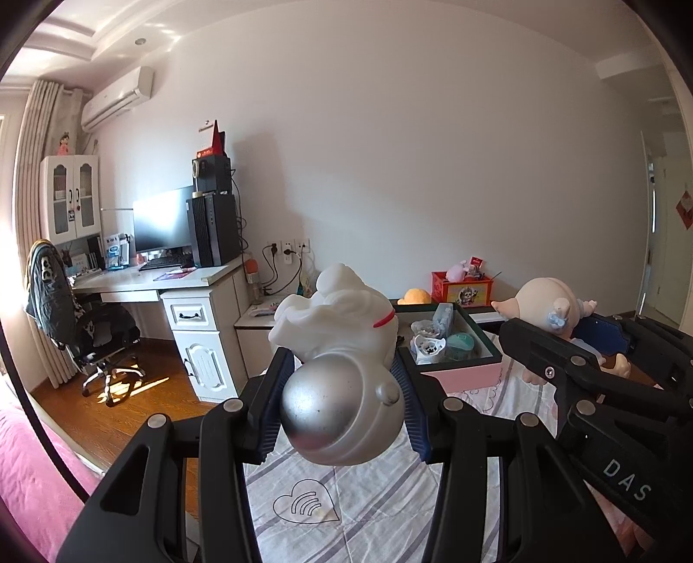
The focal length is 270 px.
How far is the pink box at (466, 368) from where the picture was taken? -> 1.2 ft.
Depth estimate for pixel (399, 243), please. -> 5.0 ft.
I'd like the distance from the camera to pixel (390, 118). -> 4.3 ft.
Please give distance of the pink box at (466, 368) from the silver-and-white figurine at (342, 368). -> 1.2 ft.
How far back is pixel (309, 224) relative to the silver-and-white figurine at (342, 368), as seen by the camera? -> 4.7 ft.
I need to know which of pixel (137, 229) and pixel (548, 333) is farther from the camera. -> Pixel (137, 229).
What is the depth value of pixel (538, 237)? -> 4.8 ft.
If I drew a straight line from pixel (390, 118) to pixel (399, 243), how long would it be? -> 2.5 ft.
